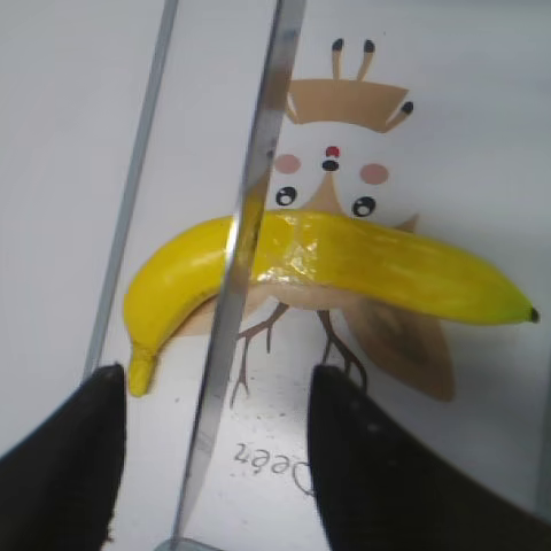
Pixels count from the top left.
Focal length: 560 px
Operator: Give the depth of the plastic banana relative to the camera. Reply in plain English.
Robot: The z-distance from the camera to the plastic banana is 23.9 cm.
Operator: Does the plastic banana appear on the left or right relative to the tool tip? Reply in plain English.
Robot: To bring the tool in line with the plastic banana, nudge it right.
